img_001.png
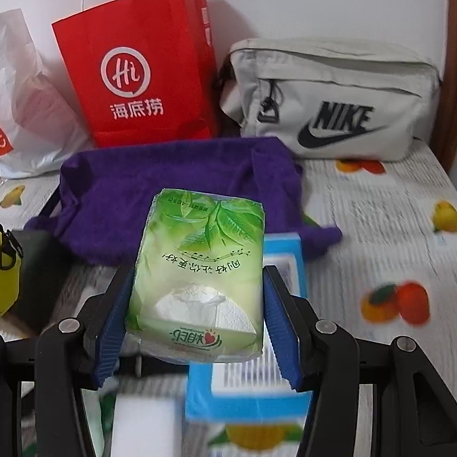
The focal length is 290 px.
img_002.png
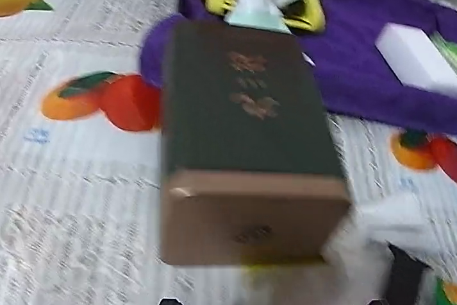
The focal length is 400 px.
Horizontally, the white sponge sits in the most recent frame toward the right.
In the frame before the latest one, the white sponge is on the left.
